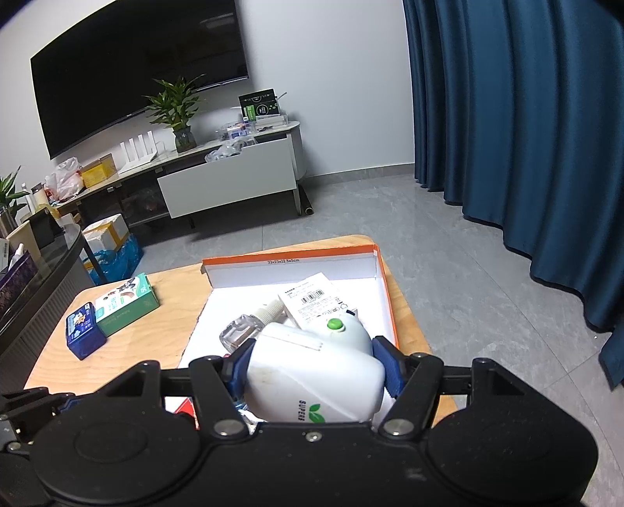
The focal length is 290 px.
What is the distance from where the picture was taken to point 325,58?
50.71 inches

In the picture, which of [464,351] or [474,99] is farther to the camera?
[474,99]

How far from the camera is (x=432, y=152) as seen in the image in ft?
4.520

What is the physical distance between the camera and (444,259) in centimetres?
102.4

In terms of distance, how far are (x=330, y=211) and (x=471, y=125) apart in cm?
81.4

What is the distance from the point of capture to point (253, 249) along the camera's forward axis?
1258 millimetres

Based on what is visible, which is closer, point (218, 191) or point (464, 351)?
point (464, 351)

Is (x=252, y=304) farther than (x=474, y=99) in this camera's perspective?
No

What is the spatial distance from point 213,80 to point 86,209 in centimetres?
99.5

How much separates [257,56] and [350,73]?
0.530 meters

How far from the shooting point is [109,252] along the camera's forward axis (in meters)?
1.105

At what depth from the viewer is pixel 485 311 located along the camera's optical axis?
78.4cm

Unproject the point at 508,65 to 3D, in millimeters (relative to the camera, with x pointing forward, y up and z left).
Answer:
(679, 775, -720)

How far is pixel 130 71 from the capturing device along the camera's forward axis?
108.2 cm

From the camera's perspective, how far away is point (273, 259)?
0.361m

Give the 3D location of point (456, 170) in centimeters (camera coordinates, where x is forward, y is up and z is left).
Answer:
(125.1, 51.3, -69.9)

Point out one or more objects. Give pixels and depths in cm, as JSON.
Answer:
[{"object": "white plug-in vaporizer", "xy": [316, 374], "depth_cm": 9.9}]

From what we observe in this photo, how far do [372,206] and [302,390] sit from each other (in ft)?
4.753
